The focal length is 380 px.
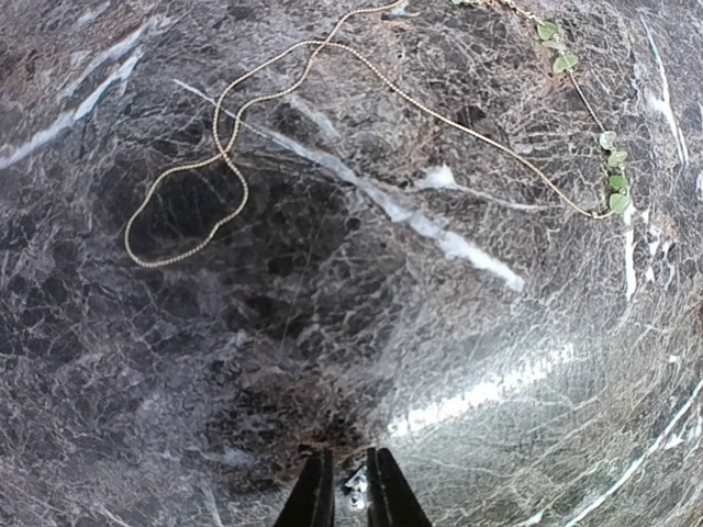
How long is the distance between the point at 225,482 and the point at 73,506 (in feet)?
0.213

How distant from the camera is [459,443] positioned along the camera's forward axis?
4.21 inches

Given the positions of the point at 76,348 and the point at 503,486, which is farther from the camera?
the point at 503,486

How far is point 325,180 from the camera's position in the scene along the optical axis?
9.5 cm

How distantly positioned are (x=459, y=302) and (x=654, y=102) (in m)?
0.125

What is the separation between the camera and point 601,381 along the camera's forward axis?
114mm

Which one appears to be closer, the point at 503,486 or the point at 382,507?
the point at 382,507

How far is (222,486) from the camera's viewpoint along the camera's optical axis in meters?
0.098

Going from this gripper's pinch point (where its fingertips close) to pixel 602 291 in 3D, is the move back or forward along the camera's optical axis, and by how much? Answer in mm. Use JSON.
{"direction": "forward", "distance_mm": 18}

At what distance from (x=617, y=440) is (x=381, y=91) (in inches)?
6.49

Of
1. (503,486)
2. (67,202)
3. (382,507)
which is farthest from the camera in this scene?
(503,486)

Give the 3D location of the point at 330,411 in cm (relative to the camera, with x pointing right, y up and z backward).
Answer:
(-0.3, -4.1, -10.0)

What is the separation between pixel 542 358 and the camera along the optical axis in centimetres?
10.9

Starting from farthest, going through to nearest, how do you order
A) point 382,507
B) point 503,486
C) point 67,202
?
point 503,486 > point 67,202 > point 382,507

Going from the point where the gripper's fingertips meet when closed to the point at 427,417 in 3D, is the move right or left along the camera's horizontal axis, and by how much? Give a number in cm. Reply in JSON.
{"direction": "right", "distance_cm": 2.3}

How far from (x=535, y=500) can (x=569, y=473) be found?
18 mm

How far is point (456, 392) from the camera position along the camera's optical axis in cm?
10.5

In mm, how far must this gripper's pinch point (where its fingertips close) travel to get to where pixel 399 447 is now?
19

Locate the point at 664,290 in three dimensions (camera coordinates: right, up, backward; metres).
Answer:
(0.133, -0.011, -0.116)

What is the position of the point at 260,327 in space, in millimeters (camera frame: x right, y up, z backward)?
(-21, -16, -96)

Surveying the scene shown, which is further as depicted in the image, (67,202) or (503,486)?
(503,486)

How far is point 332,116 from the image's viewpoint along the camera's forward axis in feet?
0.309

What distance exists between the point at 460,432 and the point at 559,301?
2.06 inches

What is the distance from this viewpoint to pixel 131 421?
3.65 inches

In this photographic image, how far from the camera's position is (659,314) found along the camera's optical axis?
0.383ft

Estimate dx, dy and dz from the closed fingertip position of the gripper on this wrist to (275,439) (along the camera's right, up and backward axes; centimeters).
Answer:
(-2.2, 0.4, -0.6)

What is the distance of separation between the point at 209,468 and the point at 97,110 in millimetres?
109
